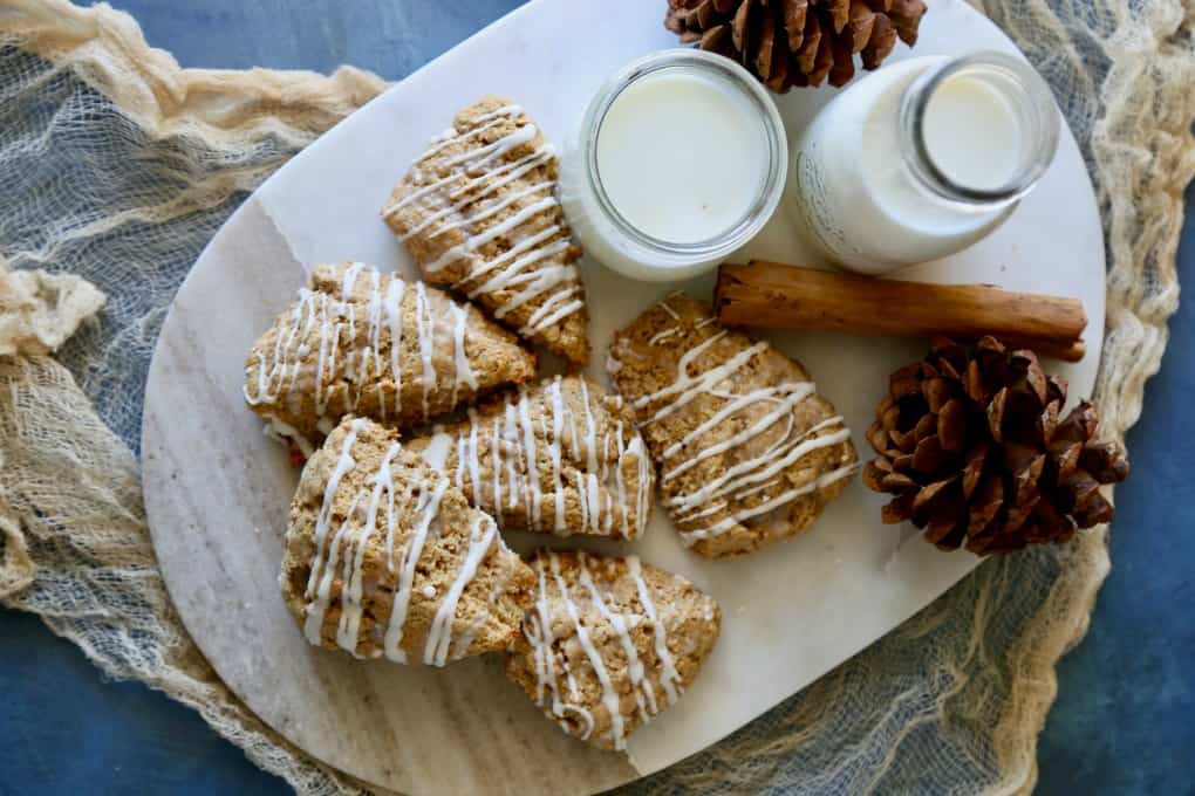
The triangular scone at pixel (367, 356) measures 44 mm across.
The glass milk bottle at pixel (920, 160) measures 53 mm across.
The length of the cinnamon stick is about 111 mm.
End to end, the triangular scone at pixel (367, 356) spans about 83 mm.
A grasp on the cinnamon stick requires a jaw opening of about 15 mm.
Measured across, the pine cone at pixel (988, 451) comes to 61 mm.
